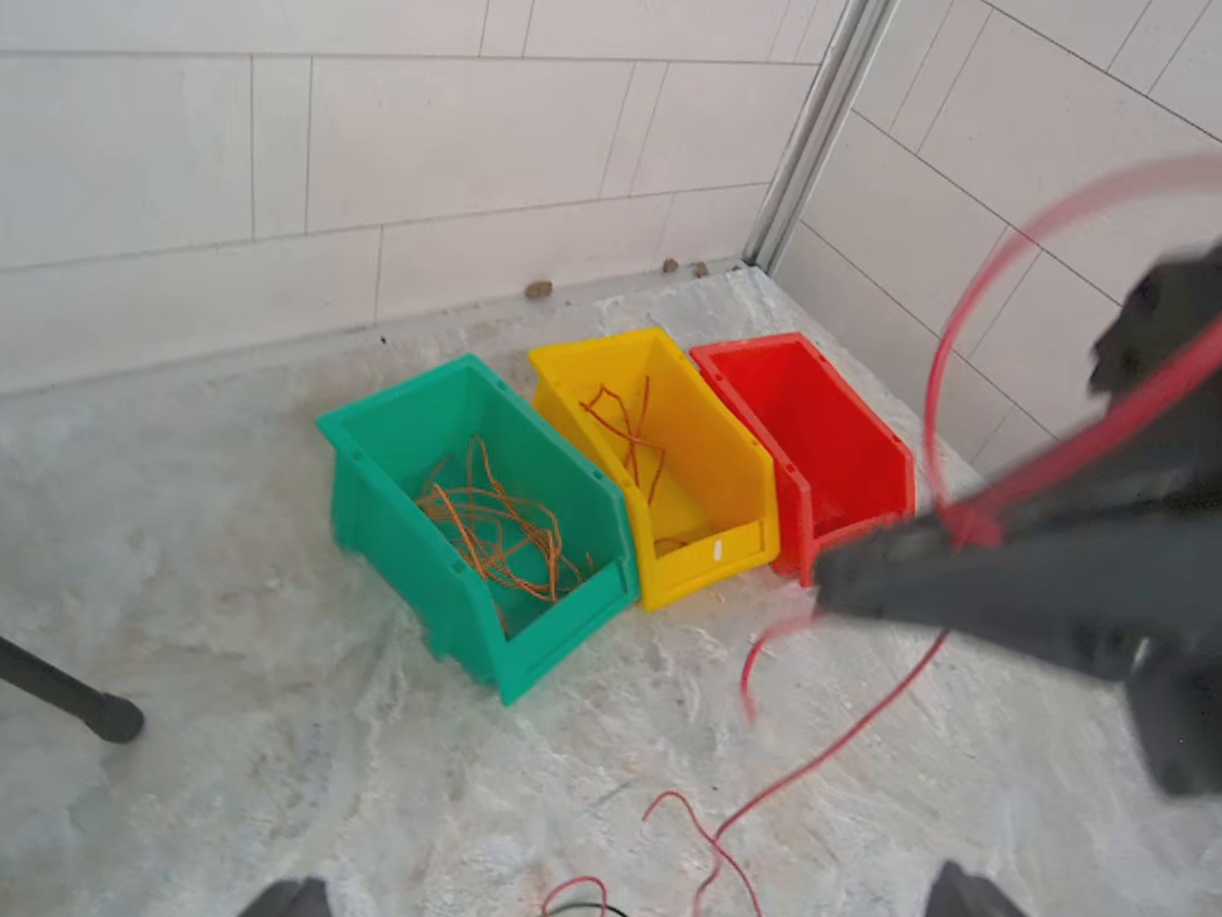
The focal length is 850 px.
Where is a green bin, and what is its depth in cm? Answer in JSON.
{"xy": [418, 424], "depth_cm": 53.6}
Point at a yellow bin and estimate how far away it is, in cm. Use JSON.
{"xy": [636, 366], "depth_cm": 63.4}
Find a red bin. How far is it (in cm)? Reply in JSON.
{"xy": [848, 487], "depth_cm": 65.9}
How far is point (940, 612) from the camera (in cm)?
16.3
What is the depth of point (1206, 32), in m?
0.616
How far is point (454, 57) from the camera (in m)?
0.596
